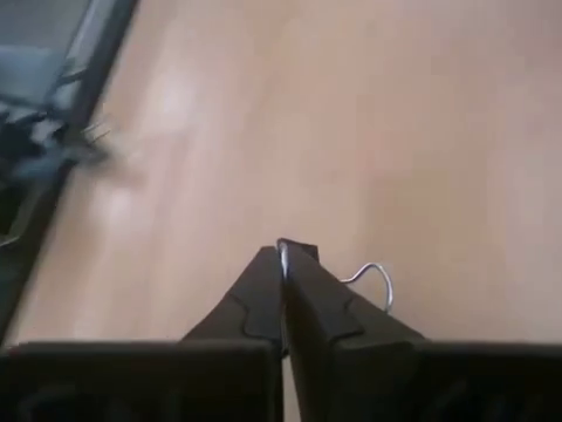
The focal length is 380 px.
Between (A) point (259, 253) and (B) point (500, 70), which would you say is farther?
(B) point (500, 70)

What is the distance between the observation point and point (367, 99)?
17.7cm

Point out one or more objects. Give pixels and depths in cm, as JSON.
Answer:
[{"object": "binder clip", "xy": [370, 281], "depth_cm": 13.8}]

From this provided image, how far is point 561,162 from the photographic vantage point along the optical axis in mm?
136

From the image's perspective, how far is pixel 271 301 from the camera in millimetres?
71

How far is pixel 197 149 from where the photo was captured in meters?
0.202

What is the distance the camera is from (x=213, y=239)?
0.171 metres

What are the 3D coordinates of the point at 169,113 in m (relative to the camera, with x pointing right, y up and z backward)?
(-0.069, 0.060, -0.227)

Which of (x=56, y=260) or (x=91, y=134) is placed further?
(x=91, y=134)

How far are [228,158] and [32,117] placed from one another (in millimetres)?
148

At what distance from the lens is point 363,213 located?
151mm

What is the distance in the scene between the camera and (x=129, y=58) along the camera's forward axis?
277mm

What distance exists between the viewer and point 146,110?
237 mm

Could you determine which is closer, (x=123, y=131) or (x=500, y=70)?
(x=500, y=70)

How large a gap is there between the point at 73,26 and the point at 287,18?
9.18 inches

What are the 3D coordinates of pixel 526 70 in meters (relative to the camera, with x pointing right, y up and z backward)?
(0.094, 0.054, -0.155)

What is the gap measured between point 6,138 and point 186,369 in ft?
0.785

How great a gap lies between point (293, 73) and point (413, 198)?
9.8 centimetres
